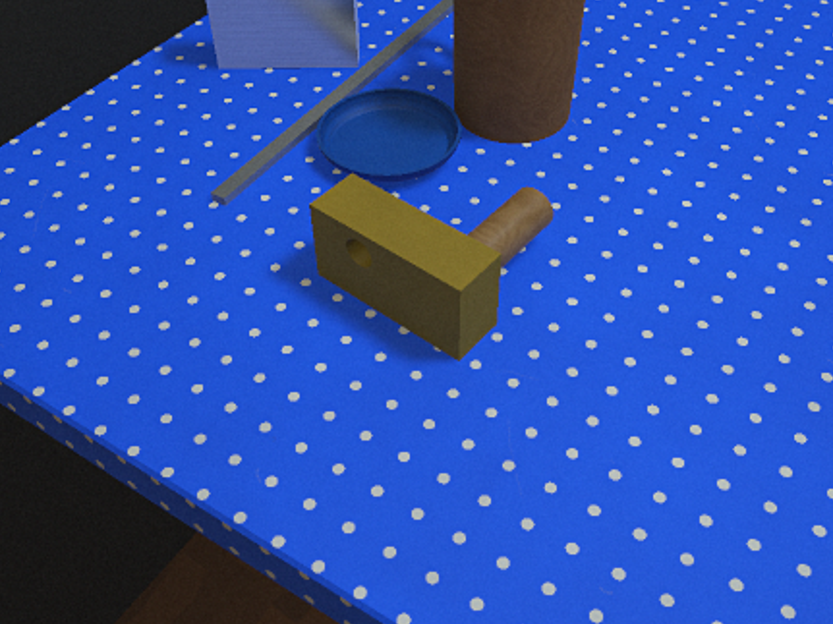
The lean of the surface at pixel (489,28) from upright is 1°.
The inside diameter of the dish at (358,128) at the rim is 7.9 cm.
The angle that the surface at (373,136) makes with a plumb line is 90°.
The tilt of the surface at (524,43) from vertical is 1°.
